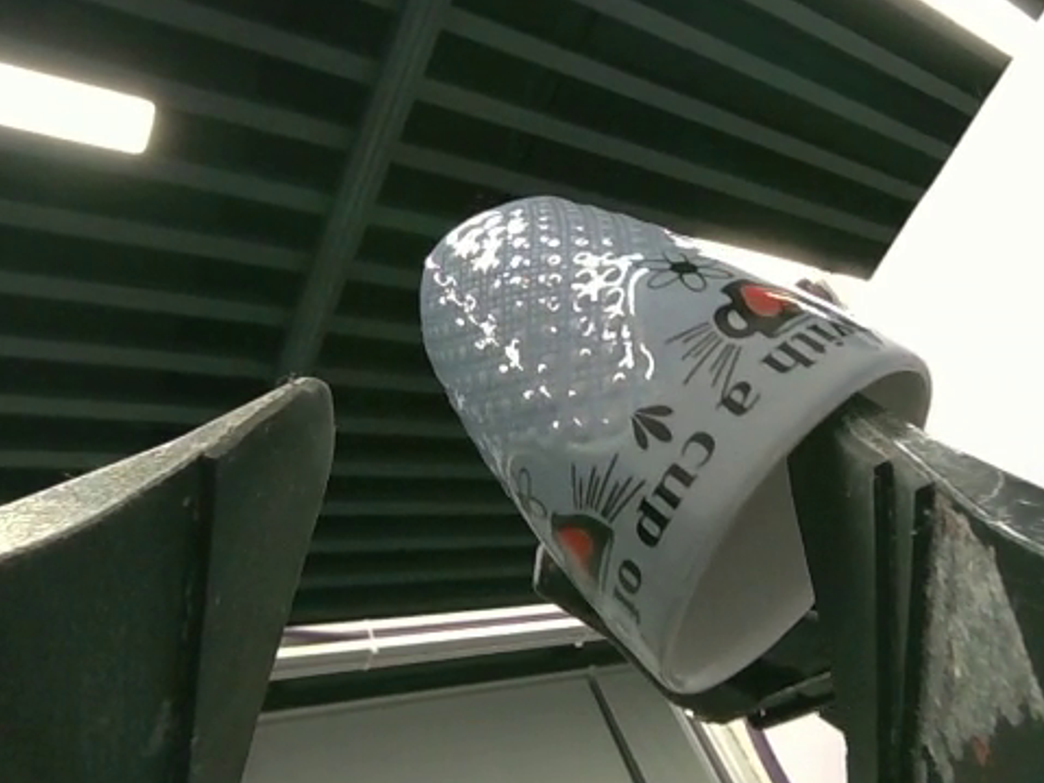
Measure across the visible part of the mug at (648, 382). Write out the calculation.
Real span ≈ 5.7 cm
Opposite edges: (548, 550), (721, 262)
Span in the image = √((721 − 548)² + (550 − 262)²) = 336 px
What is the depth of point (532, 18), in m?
1.899
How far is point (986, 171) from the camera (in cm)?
72.4
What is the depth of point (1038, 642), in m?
0.067
